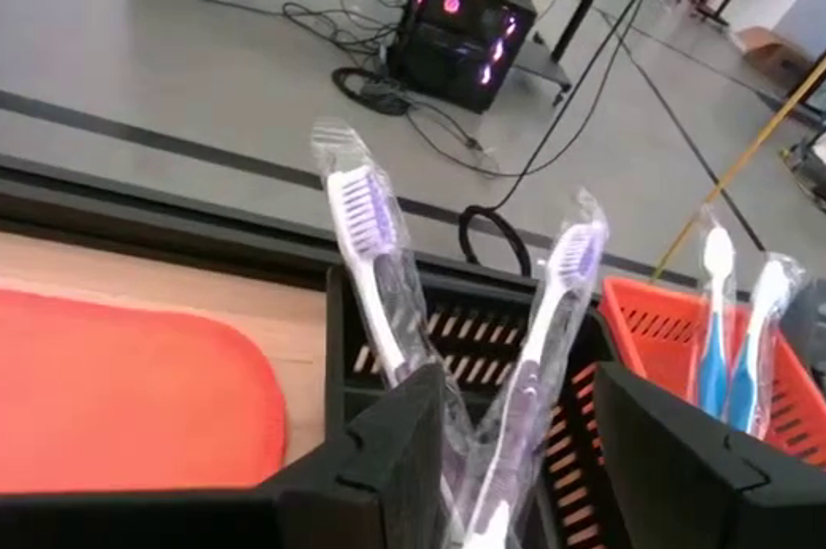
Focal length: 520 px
Q1. The toothbrush at pixel column 572, row 264: still ahead of the fingertips after they advance 7 cm in the direction they face? Format: JSON
A1. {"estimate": true}

Q2. left/right distance from the fingertips to the toothbrush at pixel column 572, row 264
Use centimetres. Format: JSON Positive means right.
A2. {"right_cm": 2.9}

